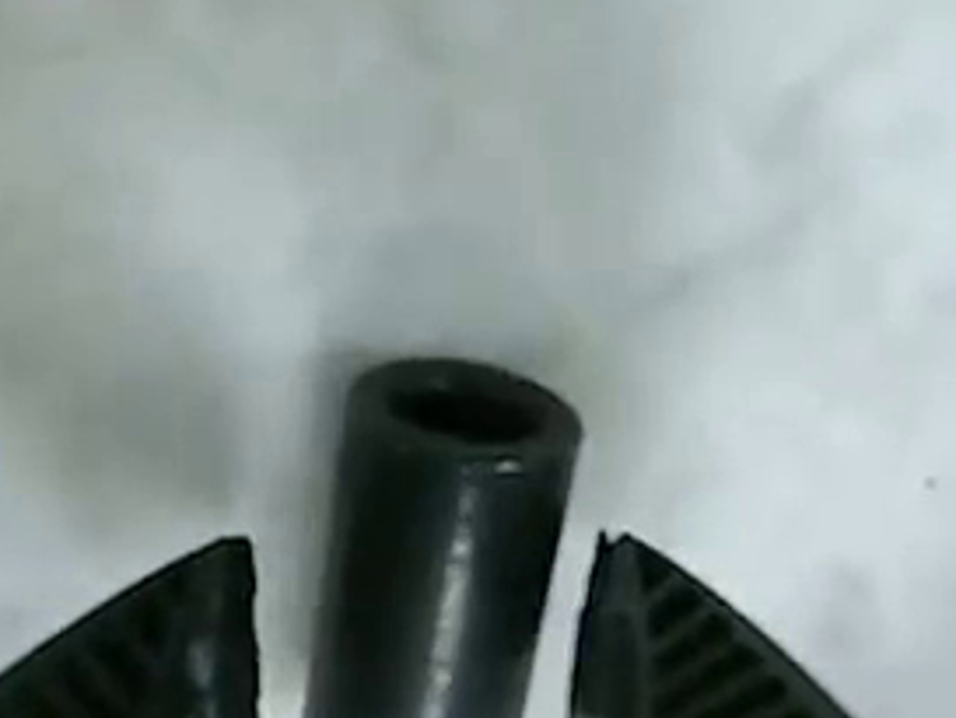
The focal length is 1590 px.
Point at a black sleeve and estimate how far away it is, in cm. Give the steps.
Position in the image: (435, 597)
Edges: (325, 578), (541, 619)
Span in the image = √((541 − 325)² + (619 − 578)²) = 220 px
Actual span ≈ 1.7 cm
Depth = focal length × actual span / span in the image = 1590 × 1.7 / 220 = 12.3 cm
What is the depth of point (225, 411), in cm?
12.9
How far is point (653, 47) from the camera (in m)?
0.118
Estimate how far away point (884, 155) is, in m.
0.122
